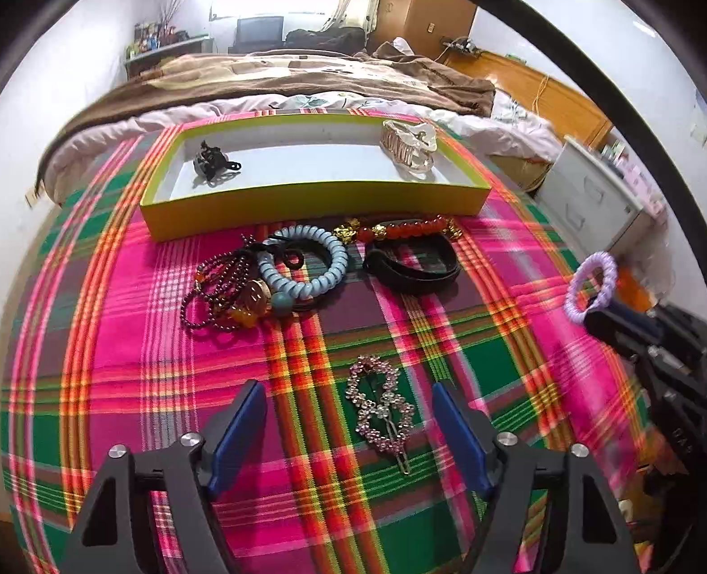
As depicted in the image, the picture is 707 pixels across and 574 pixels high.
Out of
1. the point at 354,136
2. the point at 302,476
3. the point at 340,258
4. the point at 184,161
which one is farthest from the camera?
the point at 354,136

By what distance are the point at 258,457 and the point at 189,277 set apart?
11.2cm

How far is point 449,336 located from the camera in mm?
154

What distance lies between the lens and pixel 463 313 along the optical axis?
0.544 ft

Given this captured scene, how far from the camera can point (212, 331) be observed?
0.429ft

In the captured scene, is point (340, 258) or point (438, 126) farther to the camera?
point (438, 126)

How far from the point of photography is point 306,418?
114 millimetres

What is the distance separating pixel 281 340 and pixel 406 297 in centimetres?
7.8

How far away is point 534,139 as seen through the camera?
81.7 cm

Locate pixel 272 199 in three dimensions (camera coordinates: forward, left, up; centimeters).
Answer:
(16.7, 5.2, 5.7)

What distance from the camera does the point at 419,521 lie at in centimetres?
8.9

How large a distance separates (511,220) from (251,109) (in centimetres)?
59.0

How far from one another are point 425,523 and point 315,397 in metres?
0.083

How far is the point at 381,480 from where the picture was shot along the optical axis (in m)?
0.100

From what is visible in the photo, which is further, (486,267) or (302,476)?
(486,267)

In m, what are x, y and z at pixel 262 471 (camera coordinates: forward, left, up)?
(0.094, 0.040, -0.079)

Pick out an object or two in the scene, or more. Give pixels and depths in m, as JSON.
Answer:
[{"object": "black clip", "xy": [212, 162], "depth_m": 0.204}]

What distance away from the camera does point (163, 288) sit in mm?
140
